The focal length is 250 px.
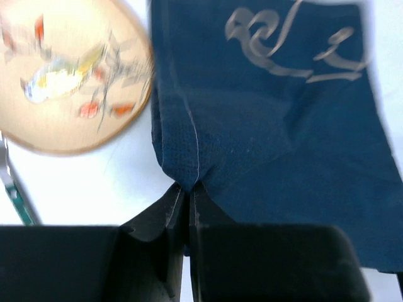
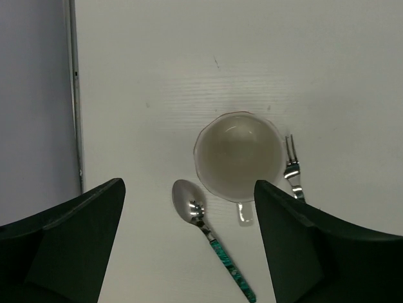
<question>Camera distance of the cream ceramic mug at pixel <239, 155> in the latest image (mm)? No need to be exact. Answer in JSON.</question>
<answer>{"value_mm": 245}</answer>
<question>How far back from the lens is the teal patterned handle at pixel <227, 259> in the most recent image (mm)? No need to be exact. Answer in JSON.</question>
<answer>{"value_mm": 355}</answer>
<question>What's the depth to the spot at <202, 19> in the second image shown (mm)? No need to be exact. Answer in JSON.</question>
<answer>{"value_mm": 319}</answer>
